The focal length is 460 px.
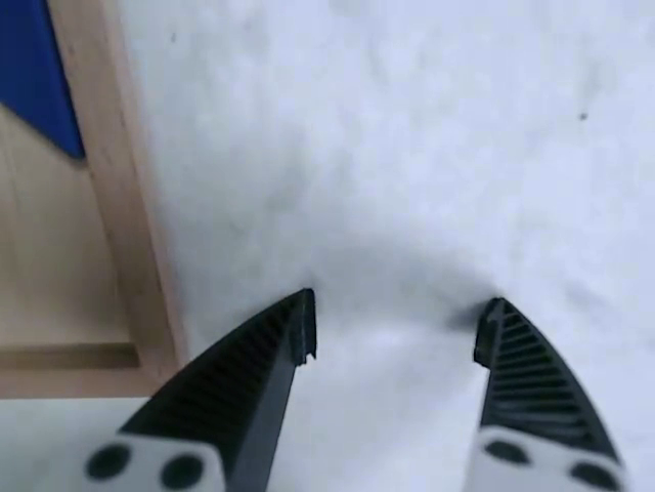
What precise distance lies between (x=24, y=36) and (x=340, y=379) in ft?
0.351

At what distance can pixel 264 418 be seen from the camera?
0.090 metres

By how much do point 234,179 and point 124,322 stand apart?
0.162 feet

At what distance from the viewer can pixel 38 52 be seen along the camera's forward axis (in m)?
0.090

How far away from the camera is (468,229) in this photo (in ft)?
0.366

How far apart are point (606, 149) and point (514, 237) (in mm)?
27

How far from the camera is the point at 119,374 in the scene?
11.9 centimetres

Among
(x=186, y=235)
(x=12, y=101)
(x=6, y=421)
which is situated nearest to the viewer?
(x=12, y=101)

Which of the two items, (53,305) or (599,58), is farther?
(53,305)

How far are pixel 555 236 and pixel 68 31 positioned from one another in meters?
0.114

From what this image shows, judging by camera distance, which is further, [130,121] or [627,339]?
[627,339]

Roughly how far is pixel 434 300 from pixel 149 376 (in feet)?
0.249

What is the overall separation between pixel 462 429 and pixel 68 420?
4.58 inches

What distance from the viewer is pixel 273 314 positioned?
0.365ft

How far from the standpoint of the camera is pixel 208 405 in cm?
8.6

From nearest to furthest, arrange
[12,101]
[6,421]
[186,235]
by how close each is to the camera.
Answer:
1. [12,101]
2. [186,235]
3. [6,421]

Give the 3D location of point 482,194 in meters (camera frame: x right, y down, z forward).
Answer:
(0.034, -0.012, 0.108)

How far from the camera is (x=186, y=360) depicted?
12.4 cm

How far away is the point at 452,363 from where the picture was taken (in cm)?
12.6

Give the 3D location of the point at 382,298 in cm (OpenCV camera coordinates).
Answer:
(1.2, 1.4, 11.9)

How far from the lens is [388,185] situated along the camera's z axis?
0.108 meters

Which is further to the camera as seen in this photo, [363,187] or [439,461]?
[439,461]

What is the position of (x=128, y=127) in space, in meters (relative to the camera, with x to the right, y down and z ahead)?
(-0.044, -0.025, 0.097)
